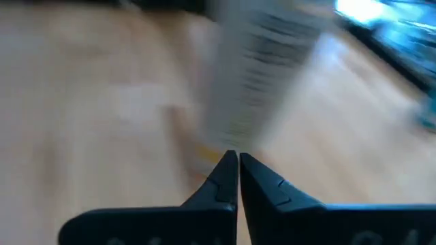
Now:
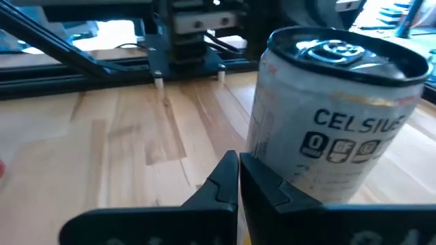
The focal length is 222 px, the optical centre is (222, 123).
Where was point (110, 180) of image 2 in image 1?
[78, 95]
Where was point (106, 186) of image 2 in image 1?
[75, 100]
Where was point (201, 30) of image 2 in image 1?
moved
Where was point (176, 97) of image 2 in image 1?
[148, 25]
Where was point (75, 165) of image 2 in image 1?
[40, 78]
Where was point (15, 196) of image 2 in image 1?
out of view
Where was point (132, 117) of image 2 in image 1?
[100, 38]
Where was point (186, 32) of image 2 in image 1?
out of view
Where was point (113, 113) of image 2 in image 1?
[79, 32]
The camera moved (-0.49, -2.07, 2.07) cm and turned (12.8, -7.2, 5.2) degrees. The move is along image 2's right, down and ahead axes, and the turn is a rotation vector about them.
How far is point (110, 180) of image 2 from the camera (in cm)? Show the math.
Match in image 1: (78, 95)
Lens distortion: small
With the camera's turn undone = (78, 95) rotated by (-12.8, 7.2, -5.2) degrees = (115, 156)
Parallax in y = 156 - 180 = -24 px
Pixels from centre = 156 - 123 = 33 px
Depth = (focal length * move down - pixels from centre * move ahead) / parallax = (222 * (-2.07) - 33 * 2.07) / (-24) = (-459.54 - 68.31) / (-24) = -527.85 / (-24) = 22.0 cm
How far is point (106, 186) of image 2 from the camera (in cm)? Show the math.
Match in image 1: (75, 100)
Lens distortion: small
With the camera's turn undone = (75, 100) rotated by (-12.8, 7.2, -5.2) degrees = (112, 161)
Parallax in y = 161 - 186 = -25 px
Pixels from centre = 161 - 123 = 38 px
Depth = (focal length * move down - pixels from centre * move ahead) / parallax = (222 * (-2.07) - 38 * 2.07) / (-25) = (-459.54 - 78.66) / (-25) = -538.2 / (-25) = 21.5 cm
